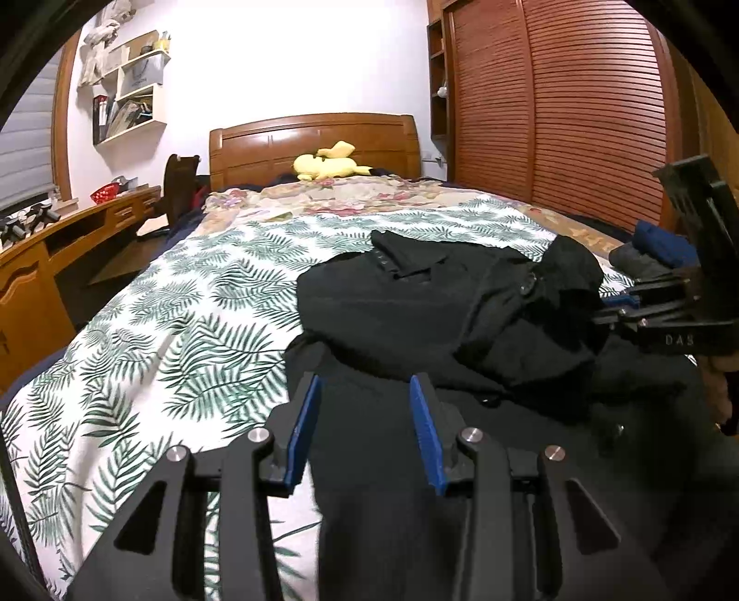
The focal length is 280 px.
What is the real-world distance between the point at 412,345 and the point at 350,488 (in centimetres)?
15.7

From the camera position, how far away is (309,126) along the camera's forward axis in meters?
1.591

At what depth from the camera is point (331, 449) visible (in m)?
0.178

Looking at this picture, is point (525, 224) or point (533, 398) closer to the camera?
point (533, 398)

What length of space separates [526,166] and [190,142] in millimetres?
2062

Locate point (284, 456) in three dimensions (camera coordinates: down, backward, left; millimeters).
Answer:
(42, -70, 24)

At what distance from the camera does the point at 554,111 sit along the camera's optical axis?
0.771 meters

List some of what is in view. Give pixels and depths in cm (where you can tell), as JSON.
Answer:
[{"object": "wooden desk", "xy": [69, 241]}, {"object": "wooden headboard", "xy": [314, 139], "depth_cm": 161.8}, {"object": "large black buttoned garment", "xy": [415, 315], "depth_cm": 32.0}, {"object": "yellow plush toy", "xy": [330, 164], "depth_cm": 156.0}, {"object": "slatted wardrobe", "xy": [577, 116]}, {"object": "palm-leaf bedspread", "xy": [184, 324], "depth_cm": 34.4}]

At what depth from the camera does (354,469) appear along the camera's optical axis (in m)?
0.162

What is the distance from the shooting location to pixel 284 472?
65 mm

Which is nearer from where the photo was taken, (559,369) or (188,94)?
(559,369)

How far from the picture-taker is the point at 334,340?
0.282m

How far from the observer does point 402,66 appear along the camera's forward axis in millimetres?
1562

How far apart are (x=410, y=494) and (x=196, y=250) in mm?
836

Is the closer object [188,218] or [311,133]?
[188,218]

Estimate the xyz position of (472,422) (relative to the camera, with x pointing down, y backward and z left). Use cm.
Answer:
(9.0, -19.8, -8.2)

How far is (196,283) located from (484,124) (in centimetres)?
157.9

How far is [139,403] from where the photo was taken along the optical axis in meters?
0.219
